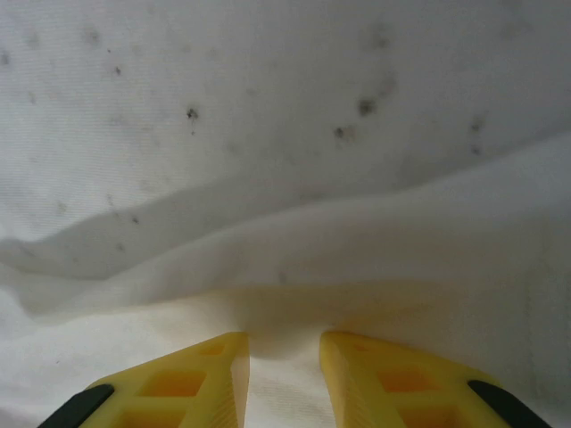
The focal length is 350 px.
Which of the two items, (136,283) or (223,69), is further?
(136,283)

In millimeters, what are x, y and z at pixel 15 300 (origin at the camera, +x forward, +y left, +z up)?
(131, 103, -33)

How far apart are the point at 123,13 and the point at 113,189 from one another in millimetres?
41

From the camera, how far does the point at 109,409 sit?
5.8 centimetres

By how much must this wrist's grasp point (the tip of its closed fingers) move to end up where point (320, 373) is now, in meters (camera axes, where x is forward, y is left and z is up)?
(0.003, -0.008, -0.009)

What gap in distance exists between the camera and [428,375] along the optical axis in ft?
0.223

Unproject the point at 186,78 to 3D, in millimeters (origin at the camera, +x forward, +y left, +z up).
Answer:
(69, 20, 27)

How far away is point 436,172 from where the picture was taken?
6.2 centimetres

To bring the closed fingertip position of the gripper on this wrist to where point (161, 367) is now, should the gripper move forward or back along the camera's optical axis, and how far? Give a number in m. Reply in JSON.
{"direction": "back", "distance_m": 0.022}

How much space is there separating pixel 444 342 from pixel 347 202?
40mm

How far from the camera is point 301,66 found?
6.1 cm

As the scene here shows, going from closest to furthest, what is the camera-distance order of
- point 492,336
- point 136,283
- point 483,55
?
point 483,55
point 492,336
point 136,283

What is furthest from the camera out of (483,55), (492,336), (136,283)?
(136,283)

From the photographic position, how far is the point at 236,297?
9.3cm

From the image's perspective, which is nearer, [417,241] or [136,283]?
[417,241]

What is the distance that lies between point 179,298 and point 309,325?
0.038m

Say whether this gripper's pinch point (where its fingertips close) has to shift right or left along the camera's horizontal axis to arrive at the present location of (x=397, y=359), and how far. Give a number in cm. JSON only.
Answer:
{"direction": "right", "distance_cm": 2.2}

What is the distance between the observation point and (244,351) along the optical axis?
0.087m

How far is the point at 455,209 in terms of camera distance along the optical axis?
6.4 centimetres

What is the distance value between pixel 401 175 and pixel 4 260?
13.5 cm

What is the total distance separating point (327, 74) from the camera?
6.0 cm

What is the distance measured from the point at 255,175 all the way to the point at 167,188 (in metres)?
0.024

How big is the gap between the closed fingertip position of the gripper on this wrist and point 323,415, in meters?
0.029

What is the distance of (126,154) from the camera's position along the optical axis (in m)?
0.082

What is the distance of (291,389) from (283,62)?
89 millimetres

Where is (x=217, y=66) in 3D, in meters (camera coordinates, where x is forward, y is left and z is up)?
(0.066, 0.013, 0.028)
